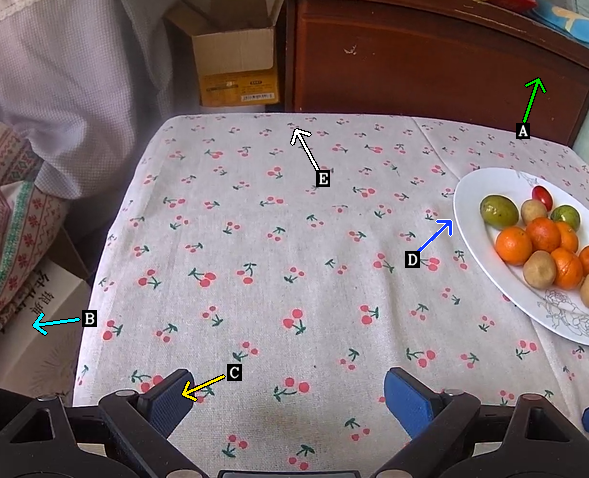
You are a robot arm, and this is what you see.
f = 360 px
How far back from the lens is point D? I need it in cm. 27.5
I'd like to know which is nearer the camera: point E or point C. point C
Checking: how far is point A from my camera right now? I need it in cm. 37.5
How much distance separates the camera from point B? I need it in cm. 32.6
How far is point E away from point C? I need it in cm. 30.6
